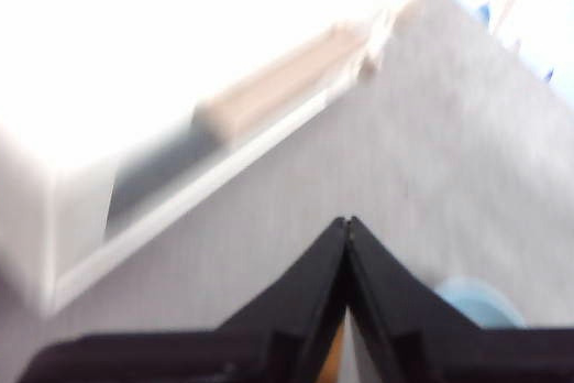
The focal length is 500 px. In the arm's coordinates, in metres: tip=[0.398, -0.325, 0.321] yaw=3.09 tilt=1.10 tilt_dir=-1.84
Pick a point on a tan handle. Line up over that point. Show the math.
Tan handle: at (277, 83)
Where the gripper would land: (244, 367)
Gap right in the picture ≈ -0.001 m
Gap up in the picture ≈ 0.158 m
Picture right, in the arm's axes = (cos(yaw), sin(yaw)) = (cos(3.09), sin(3.09)) = (-0.999, 0.052)
Picture up, in the arm's axes = (-sin(yaw), cos(yaw)) = (-0.052, -0.999)
Move = gap right × picture right + gap up × picture up = -0.001 × (-0.999, 0.052) + 0.158 × (-0.052, -0.999) = (-0.007, -0.158) m
New position = tip + move = (0.398, -0.325) + (-0.007, -0.158) = (0.391, -0.483) m
Length of the move = √((-0.007)² + (-0.158)²) = 0.158 m
Already lined up (within 0.02 m)? 0.158 ≥ 0.02, so no
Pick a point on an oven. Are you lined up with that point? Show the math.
Oven: at (119, 88)
Where the gripper would land: (244, 367)
Gap right in the picture ≈ -0.079 m
Gap up in the picture ≈ 0.112 m
Picture right, in the arm's axes = (cos(yaw), sin(yaw)) = (cos(3.09), sin(3.09)) = (-0.999, 0.052)
Picture up, in the arm's axes = (-sin(yaw), cos(yaw)) = (-0.052, -0.999)
Move = gap right × picture right + gap up × picture up = -0.079 × (-0.999, 0.052) + 0.112 × (-0.052, -0.999) = (0.073, -0.116) m
New position = tip + move = (0.398, -0.325) + (0.073, -0.116) = (0.471, -0.441) m
Length of the move = √(0.073² + (-0.116)²) = 0.137 m
Lined up (within 0.02 m)? 0.137 ≥ 0.02, so no
